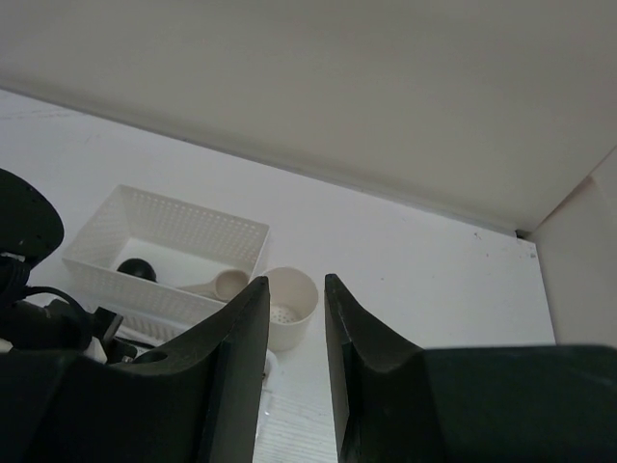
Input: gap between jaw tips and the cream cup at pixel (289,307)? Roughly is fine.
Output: about 36 cm
